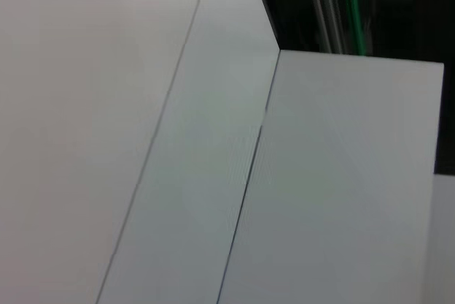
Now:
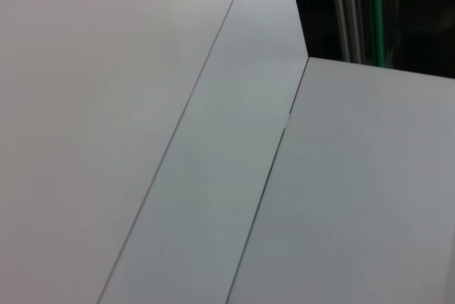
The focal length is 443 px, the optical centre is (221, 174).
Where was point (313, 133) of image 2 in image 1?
[289, 128]
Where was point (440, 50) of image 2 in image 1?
[417, 19]
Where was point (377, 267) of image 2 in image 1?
[359, 255]
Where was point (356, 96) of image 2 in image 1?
[329, 87]
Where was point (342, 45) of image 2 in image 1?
[319, 22]
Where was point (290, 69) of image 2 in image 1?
[262, 66]
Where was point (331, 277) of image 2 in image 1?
[316, 269]
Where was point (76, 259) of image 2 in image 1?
[61, 291]
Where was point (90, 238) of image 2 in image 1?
[73, 269]
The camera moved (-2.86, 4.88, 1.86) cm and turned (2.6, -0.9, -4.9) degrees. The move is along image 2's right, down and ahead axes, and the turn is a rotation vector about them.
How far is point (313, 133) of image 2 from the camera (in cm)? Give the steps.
In image 1: (289, 128)
Lens distortion: small
With the camera's turn undone = (289, 128) rotated by (-2.6, 0.9, 4.9) degrees = (299, 154)
Parallax in y = 154 − 133 = 21 px
Pixels from centre = 154 − 174 = -20 px
Depth = (focal length × move down − pixels from centre × move ahead) ÷ parallax = (443 × 4.88 − (-20) × 1.86) ÷ 21 = (2161.84 − (-37.2)) ÷ 21 = 2199.04 ÷ 21 = 104.7 cm
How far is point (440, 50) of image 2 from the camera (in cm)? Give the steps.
In image 1: (417, 19)
Lens distortion: small
With the camera's turn undone = (417, 19) rotated by (-2.6, 0.9, 4.9) degrees = (434, 58)
Parallax in y = 58 − 50 = 8 px, too small to triangulate
Estimated depth ≈ 328.3 cm
